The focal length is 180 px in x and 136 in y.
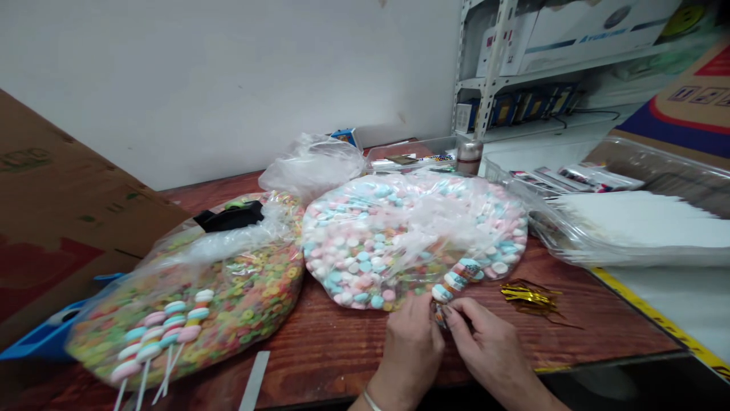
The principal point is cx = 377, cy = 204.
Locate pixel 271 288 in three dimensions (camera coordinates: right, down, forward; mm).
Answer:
(-204, 216, 347)

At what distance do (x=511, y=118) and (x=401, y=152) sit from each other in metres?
0.610

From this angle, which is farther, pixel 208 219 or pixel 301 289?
pixel 208 219

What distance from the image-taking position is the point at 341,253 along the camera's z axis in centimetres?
40.1

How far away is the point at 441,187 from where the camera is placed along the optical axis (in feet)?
1.541

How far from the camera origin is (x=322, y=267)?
372 mm

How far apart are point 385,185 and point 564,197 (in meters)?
0.452

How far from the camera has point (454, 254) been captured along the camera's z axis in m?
0.375

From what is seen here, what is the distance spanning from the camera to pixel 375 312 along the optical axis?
13.43 inches

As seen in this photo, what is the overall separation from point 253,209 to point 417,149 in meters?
0.759

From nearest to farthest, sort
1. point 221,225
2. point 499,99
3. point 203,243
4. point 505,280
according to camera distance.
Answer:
point 505,280 < point 203,243 < point 221,225 < point 499,99

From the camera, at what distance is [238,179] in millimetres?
1108

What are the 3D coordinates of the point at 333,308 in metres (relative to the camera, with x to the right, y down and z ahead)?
(-0.087, 0.279, 0.364)

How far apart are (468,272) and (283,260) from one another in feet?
1.201

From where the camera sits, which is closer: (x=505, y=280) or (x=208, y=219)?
(x=505, y=280)

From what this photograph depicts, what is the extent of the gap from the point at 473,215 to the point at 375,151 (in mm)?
703

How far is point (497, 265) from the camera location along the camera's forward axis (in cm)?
34.8

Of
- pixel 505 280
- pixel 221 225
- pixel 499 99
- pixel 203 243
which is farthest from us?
pixel 499 99

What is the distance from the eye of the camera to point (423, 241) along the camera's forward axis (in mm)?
327

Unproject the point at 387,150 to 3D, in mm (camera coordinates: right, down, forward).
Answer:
(56, -366, 914)

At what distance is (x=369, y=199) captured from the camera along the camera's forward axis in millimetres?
451

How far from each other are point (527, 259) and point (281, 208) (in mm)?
587

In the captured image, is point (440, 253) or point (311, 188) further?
point (311, 188)
